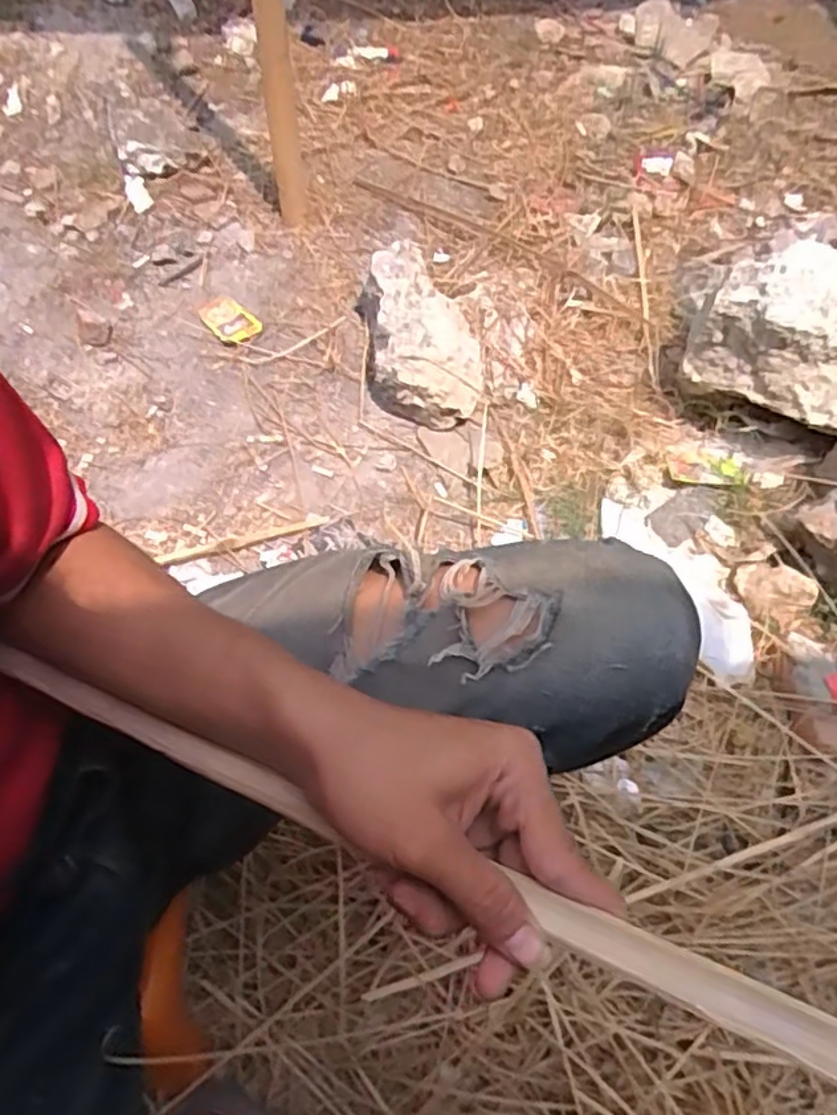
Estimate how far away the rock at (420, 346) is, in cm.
115.8
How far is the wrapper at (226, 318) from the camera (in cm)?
121.6
